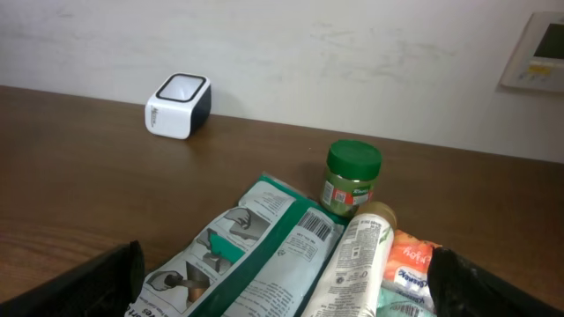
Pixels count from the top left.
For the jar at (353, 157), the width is 6.0 cm.
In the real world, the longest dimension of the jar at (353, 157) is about 9.8 cm.
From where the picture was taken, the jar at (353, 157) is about 34.3 cm away.
